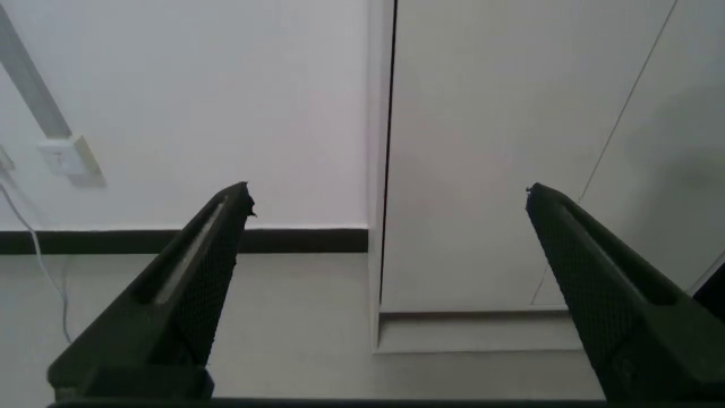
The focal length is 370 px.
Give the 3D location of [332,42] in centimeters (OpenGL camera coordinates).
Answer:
(-4.3, 27.3, -60.6)

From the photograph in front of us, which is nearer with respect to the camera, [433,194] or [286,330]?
[433,194]

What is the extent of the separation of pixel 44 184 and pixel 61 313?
0.867 ft

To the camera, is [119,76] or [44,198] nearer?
[119,76]

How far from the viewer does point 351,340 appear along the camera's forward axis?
0.716 meters

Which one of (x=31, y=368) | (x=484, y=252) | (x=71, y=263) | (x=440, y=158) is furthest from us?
(x=71, y=263)

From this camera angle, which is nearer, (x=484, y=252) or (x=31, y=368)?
(x=484, y=252)

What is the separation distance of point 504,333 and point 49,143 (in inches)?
36.62

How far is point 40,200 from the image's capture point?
760 millimetres

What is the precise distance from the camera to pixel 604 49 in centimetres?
36.2

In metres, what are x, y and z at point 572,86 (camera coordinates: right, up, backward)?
(0.225, 0.128, -0.383)

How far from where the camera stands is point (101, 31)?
23.06 inches

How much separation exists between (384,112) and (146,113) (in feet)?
1.635

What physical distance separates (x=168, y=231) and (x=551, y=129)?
76.0 centimetres

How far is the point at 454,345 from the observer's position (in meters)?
0.707

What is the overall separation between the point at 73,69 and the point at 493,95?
2.210 feet

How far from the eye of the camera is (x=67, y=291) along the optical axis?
2.551 feet

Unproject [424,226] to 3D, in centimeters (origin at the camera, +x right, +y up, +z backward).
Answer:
(8.8, -2.4, -49.6)

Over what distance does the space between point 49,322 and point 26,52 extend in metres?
0.504

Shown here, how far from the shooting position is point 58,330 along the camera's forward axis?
0.716 metres

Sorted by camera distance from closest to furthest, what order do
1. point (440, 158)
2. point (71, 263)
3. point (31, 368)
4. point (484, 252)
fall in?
1. point (440, 158)
2. point (484, 252)
3. point (31, 368)
4. point (71, 263)

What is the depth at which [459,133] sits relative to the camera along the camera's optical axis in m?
0.412

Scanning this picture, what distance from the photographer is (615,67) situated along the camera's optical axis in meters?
0.372
